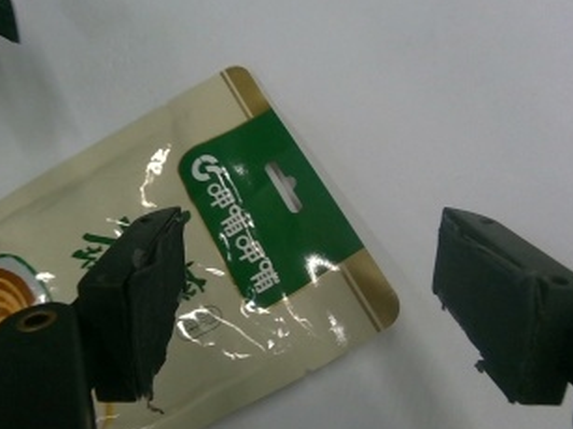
For this image, determine the depth of the surface at (486, 83).
a. 0.171m
b. 0.250m
Answer:
a
From the camera, how far is the surface at (55, 34)?
a. 0.203m
b. 0.352m
Answer:
a
How far into the scene is the surface at (191, 345), counting from the camera?
a. 0.143m
b. 0.079m
Answer:
a
In this image, which is closer: the surface at (243, 383) or the surface at (308, 148)?
a. the surface at (243, 383)
b. the surface at (308, 148)
Answer:
a
Estimate the distance from the camera to the surface at (553, 88).
a. 0.119m
b. 0.167m
Answer:
b
